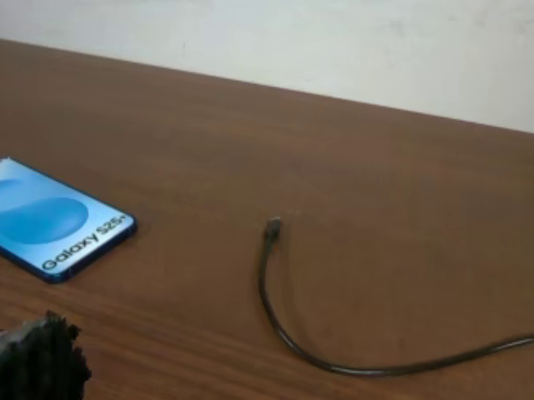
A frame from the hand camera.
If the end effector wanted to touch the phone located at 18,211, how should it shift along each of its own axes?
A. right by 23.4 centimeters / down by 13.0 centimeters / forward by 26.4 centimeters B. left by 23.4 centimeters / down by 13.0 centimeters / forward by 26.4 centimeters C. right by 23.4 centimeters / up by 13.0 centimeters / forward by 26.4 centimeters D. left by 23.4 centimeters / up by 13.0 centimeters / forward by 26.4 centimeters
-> B
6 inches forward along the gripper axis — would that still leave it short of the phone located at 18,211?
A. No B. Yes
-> B
